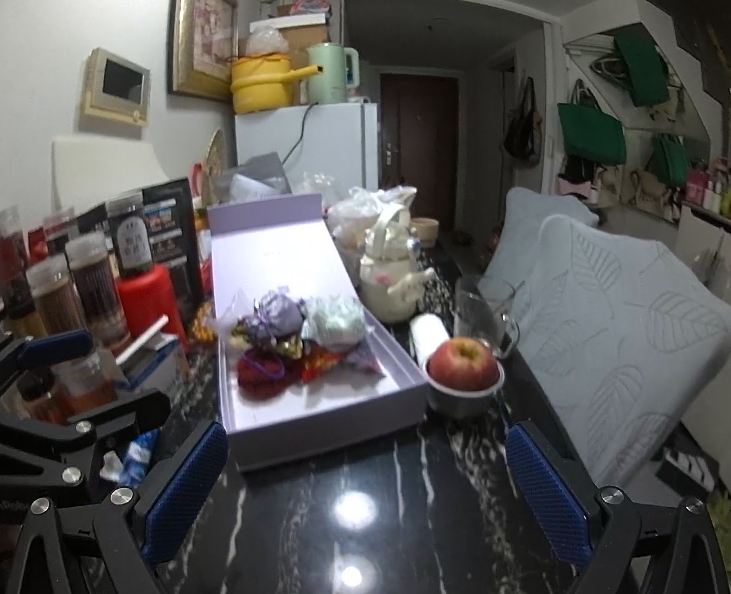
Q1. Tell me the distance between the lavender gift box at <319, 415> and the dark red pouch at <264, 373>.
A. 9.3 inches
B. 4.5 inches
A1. B

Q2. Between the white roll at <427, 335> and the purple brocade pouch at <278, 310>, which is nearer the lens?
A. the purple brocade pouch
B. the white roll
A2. A

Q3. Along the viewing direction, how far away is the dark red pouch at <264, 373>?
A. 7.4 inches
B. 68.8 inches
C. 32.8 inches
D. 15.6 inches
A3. D

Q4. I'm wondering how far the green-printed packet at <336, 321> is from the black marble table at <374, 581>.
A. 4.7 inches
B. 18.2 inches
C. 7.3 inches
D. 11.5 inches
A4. D

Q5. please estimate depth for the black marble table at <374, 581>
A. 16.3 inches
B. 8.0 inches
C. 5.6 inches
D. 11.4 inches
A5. B

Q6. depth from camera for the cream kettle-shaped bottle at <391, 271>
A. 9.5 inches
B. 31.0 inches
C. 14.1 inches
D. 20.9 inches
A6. D

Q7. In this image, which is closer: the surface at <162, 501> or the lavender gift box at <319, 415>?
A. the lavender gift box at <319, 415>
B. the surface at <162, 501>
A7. B

